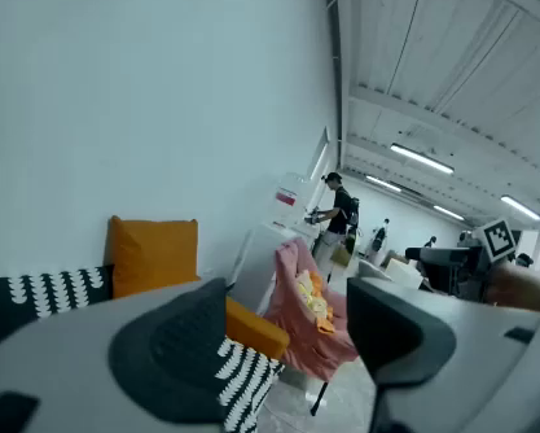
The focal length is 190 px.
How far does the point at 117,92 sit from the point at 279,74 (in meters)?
0.960

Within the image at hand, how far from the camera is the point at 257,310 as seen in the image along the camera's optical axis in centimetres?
159.5

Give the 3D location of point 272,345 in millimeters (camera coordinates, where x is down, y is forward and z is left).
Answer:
(598, 844, -4)

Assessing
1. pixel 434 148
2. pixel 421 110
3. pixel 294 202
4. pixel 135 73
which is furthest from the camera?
pixel 434 148

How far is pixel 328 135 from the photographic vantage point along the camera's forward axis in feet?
9.965

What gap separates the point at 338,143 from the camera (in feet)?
13.928

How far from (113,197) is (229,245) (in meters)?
1.007

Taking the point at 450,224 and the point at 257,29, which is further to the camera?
the point at 450,224

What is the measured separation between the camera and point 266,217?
5.261ft

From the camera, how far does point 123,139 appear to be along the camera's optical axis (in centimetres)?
49.5

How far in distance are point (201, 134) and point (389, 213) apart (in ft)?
18.539

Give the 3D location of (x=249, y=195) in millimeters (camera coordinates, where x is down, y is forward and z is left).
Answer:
(-155, 1429, 153)

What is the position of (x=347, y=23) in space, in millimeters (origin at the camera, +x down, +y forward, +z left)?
(-1577, 1077, -623)

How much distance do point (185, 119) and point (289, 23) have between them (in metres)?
0.891

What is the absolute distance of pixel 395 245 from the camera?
16.373 ft

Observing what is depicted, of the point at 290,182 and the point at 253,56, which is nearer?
the point at 253,56

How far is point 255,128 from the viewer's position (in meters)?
1.101

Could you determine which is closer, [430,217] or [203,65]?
[203,65]

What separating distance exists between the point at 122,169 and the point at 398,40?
2.256 meters

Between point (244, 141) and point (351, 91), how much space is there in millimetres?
2021

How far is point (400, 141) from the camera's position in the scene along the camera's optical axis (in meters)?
3.007

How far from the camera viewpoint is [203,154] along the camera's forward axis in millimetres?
840

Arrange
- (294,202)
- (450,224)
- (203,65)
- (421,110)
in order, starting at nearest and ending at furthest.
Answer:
(203,65) → (294,202) → (421,110) → (450,224)
